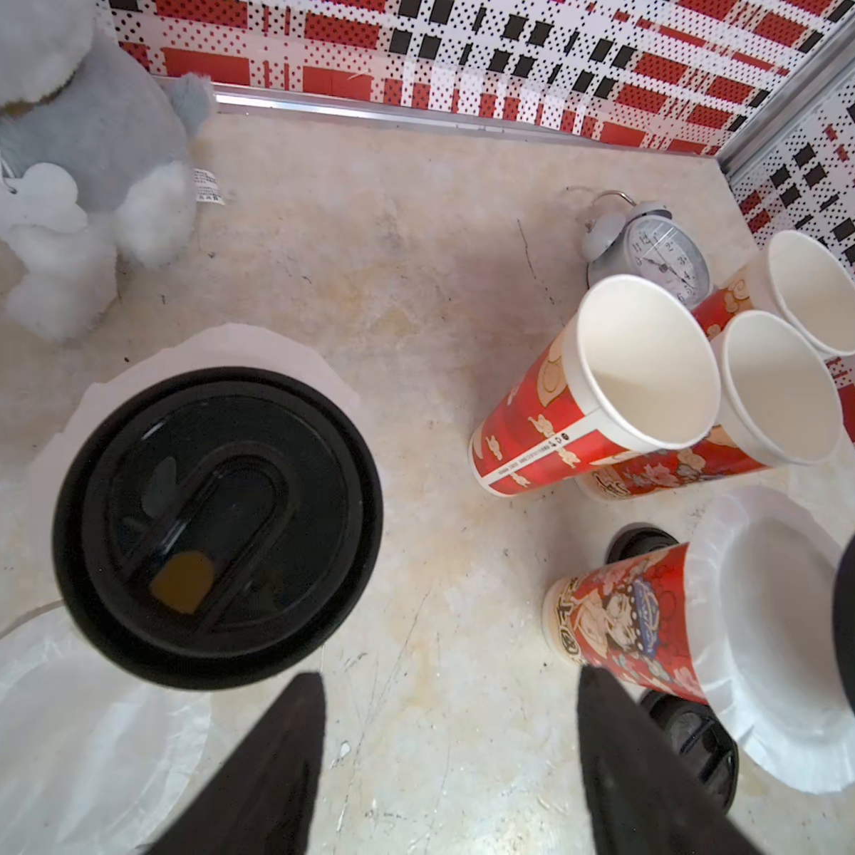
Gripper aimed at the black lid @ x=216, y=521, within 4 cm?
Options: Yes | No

No

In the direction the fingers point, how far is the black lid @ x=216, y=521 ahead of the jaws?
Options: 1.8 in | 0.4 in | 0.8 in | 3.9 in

1.8 in

